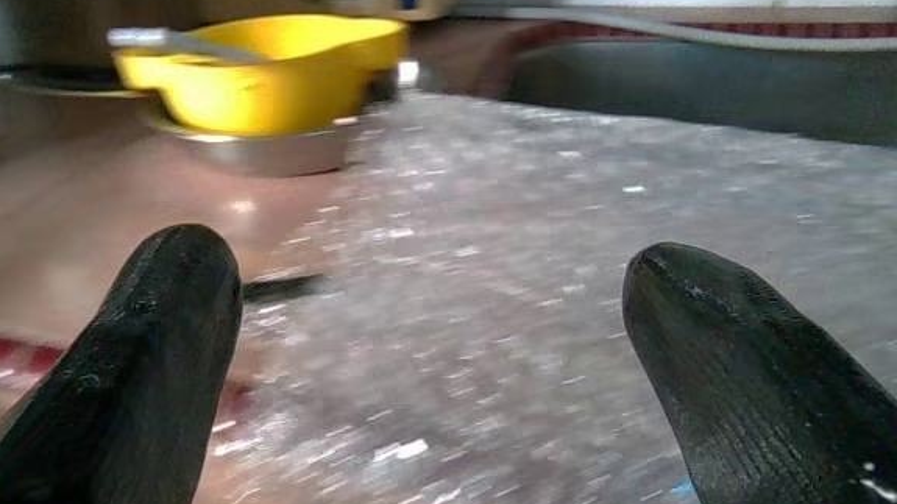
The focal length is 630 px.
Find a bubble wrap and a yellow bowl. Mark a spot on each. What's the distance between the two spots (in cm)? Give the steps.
Bubble wrap: pixel (451, 453), depth ≈ 15.3 cm
Yellow bowl: pixel (323, 56), depth ≈ 30.3 cm
Difference in the image plane ≈ 15.1 cm
Depth difference = 30.3 - 15.3 = 15.0 cm
Straight-line distance = √(difference in the image plane² + depth difference²) = √(15.1² + 15.0²) = 21.3 cm
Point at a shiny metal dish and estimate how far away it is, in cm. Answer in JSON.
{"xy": [306, 153], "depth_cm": 30.0}
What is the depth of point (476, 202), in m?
0.224
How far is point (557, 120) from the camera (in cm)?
26.4
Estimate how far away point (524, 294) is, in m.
0.183
